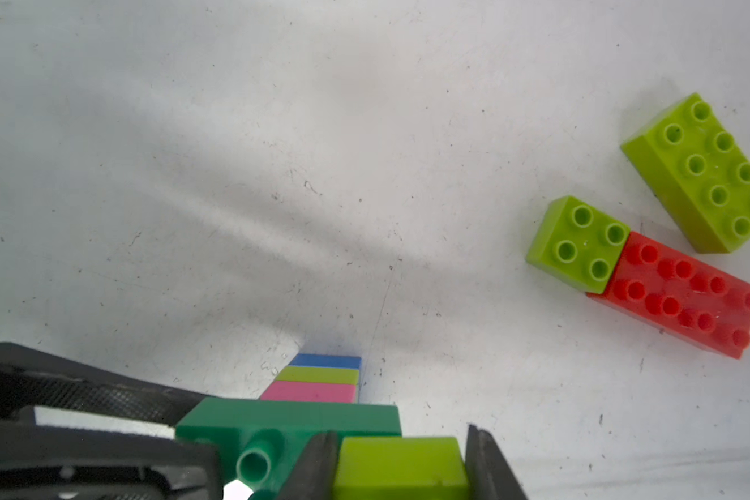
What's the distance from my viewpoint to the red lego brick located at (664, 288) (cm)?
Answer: Around 16.9 cm.
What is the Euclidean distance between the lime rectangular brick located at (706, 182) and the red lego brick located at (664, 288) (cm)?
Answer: About 5.0 cm.
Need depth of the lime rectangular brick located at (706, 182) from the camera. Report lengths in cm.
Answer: 17.4 cm or so.
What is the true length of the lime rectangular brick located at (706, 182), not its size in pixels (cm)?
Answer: That's around 6.5 cm.
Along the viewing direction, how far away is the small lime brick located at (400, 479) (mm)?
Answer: I'd say 80 mm.
